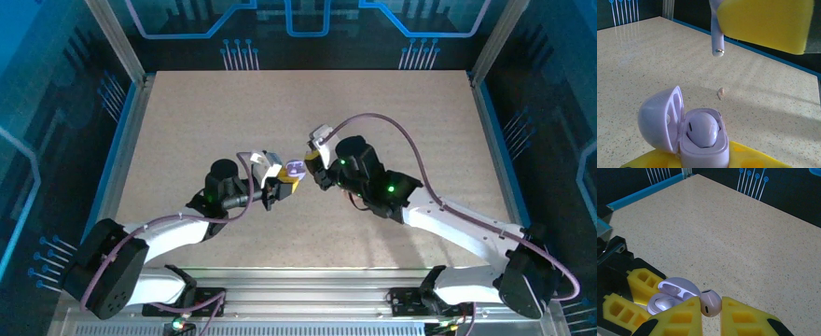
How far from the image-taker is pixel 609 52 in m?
0.444

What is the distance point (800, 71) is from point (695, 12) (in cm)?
50.2

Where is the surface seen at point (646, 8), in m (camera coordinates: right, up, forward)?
(-0.262, 0.318, 0.691)

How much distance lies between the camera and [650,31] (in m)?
0.610

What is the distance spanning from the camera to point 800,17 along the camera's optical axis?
6.3 cm

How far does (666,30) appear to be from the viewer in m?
0.649

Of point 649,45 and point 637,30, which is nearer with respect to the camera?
point 649,45

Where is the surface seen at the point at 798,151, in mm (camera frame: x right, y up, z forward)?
(168, -127, 308)

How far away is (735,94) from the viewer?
0.411 m

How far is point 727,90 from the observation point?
416mm

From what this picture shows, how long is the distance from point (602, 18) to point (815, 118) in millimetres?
695

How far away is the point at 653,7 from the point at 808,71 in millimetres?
689

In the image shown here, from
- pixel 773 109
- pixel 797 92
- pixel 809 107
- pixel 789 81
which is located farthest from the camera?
pixel 789 81

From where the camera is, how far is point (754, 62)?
22.78 inches

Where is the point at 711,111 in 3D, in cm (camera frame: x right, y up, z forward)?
(0.1, -1.4, 8.4)

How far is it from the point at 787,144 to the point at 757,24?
12.27 inches

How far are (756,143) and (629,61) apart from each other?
36.7 cm

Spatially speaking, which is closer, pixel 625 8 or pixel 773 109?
pixel 773 109

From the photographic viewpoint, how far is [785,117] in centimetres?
37.8

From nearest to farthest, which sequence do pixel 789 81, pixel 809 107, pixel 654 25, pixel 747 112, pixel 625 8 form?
1. pixel 747 112
2. pixel 809 107
3. pixel 789 81
4. pixel 625 8
5. pixel 654 25

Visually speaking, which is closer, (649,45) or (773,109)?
(773,109)

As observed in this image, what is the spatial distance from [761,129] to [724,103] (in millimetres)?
97

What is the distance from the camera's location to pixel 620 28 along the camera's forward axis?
0.579 m
